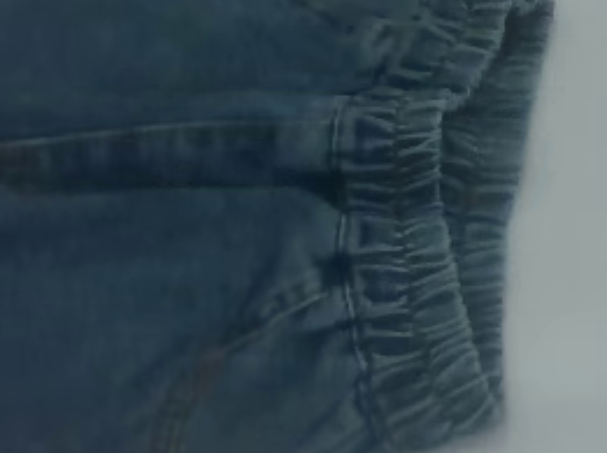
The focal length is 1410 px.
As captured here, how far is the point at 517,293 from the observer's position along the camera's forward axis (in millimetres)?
530

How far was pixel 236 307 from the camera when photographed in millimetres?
530

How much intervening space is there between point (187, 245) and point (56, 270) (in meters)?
0.049

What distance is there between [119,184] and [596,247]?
19.4cm

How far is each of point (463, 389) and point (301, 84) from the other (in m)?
0.174

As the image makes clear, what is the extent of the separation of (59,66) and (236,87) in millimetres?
81

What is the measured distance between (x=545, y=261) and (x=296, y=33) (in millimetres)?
166

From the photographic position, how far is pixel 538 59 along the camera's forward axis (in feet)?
1.985

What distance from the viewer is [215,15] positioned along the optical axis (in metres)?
0.643

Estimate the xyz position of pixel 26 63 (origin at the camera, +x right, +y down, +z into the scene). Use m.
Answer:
(-0.121, -0.072, 0.635)

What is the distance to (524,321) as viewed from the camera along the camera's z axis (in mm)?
522

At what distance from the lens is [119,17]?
0.649 meters

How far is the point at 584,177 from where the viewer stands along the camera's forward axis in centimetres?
56.2

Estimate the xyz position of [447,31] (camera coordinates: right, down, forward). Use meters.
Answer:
(0.063, -0.087, 0.620)

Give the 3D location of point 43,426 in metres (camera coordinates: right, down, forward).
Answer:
(-0.089, 0.069, 0.505)

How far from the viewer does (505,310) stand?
0.525 metres

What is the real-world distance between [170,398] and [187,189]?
103mm

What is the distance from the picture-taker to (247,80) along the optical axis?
2.015 ft
